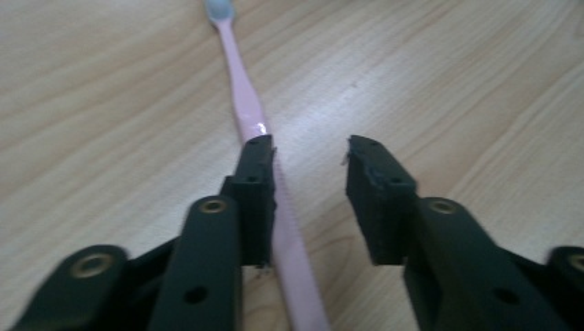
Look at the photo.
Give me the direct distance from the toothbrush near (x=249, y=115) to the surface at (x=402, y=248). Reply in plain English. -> It's about 0.089 m.
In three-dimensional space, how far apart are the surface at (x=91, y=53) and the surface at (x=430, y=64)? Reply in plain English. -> I get 0.169 m.
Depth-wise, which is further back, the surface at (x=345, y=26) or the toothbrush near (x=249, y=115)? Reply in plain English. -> The surface at (x=345, y=26) is farther.
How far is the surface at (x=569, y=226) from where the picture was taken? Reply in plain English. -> Roughly 0.136 m from the viewpoint.
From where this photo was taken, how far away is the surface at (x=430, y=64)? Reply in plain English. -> The surface at (x=430, y=64) sits about 0.158 m away.
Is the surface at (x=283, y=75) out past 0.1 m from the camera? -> Yes
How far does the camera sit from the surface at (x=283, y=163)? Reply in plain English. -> Depth: 0.132 m.
